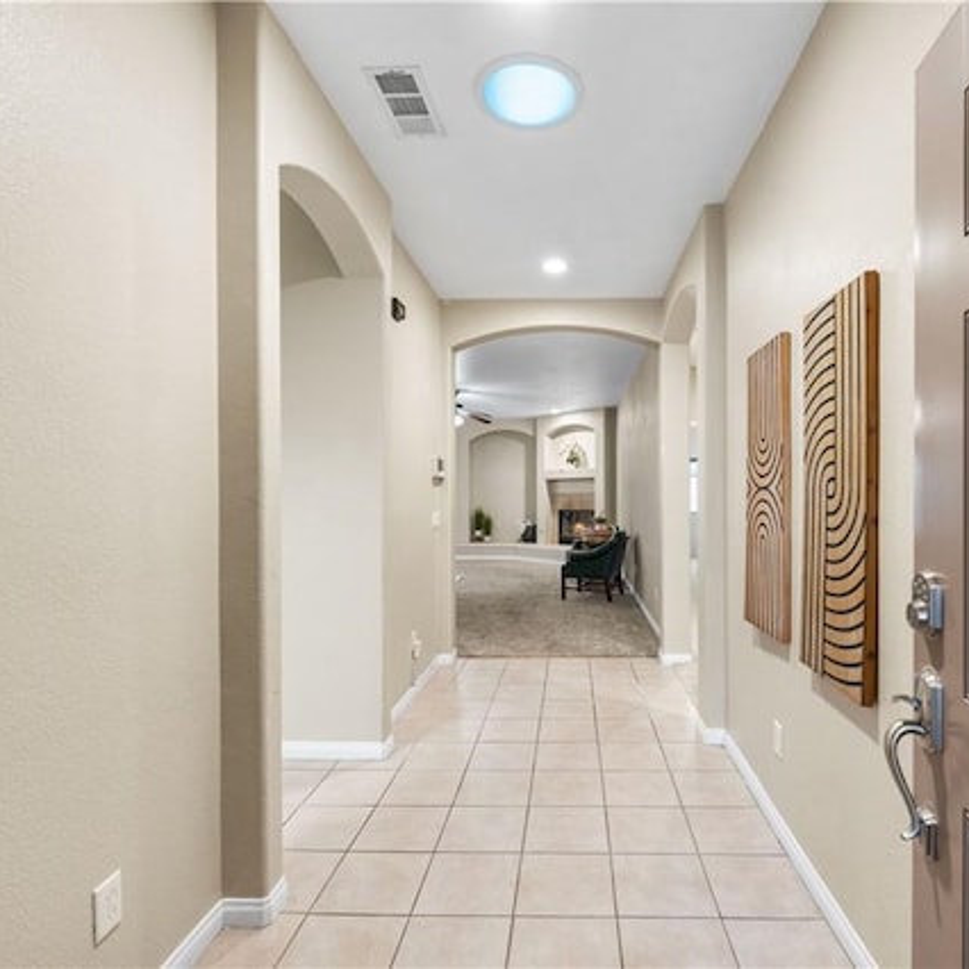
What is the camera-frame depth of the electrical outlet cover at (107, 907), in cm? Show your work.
Edges: (117, 870), (94, 944)
Actual size parallel to the image plane ≈ 17.4 cm
Size in the image = sqrt((117 - 94)^2 + (944 - 870)^2) = 77 px
Focal length ≈ 620 px
Distance from the camera = focal length * actual size / size in the image = 620 * 17.4 / 77 = 140.1 cm
